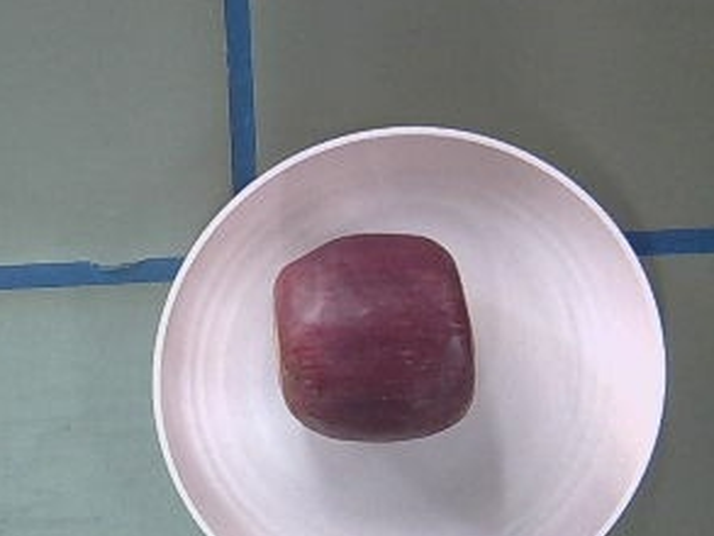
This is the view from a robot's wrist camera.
Q: Quick check: width of the apple seen at (371, 305)? Roughly is fine.
A: 0.06 m
Q: Which of these two is further from the camera: the plate seen at (442, 527), the apple seen at (371, 305)?
A: The plate
